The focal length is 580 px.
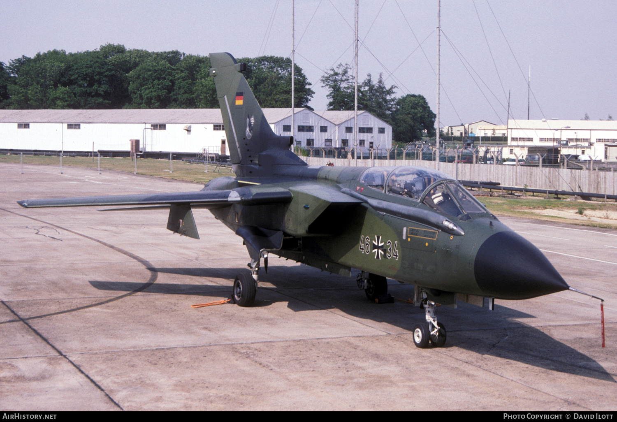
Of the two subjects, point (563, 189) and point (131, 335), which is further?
point (563, 189)

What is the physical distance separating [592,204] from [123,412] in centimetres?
3530

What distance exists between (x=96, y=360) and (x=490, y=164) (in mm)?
40914

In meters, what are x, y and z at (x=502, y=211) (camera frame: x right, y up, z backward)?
(10.60, -0.01, -31.81)

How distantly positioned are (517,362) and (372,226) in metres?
3.23

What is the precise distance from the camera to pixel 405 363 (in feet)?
28.6

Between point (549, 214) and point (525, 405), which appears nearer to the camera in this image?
point (525, 405)

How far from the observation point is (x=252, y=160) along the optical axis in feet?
49.4

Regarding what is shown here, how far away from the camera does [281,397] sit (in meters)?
7.21

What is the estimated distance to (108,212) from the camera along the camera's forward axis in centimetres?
2742

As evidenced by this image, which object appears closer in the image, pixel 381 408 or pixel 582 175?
pixel 381 408

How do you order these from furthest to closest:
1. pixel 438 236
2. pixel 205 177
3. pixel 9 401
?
1. pixel 205 177
2. pixel 438 236
3. pixel 9 401

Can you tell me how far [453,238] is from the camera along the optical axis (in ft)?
28.6

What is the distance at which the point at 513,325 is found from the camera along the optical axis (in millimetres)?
11242

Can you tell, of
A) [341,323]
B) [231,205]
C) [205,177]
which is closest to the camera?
[341,323]

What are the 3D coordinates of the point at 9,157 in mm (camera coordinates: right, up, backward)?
(-40283, 7226, -78500)

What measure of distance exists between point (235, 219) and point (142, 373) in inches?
239

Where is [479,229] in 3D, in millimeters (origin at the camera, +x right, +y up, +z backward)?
(2516, -275, -8562)

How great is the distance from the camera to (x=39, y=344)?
9133 mm

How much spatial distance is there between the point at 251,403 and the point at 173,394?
1.02 m

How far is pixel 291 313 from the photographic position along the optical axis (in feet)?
38.4

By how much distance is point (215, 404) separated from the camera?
22.8 ft

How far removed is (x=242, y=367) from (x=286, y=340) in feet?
5.12
